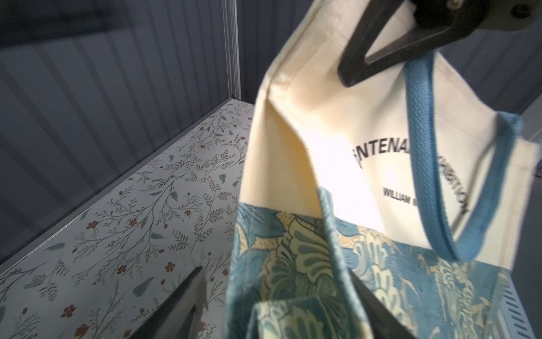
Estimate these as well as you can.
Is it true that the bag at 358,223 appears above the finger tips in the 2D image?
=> Yes.
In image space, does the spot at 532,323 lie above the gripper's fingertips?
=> No.
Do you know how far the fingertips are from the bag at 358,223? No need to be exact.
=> The fingertips are 0.09 metres from the bag at 358,223.
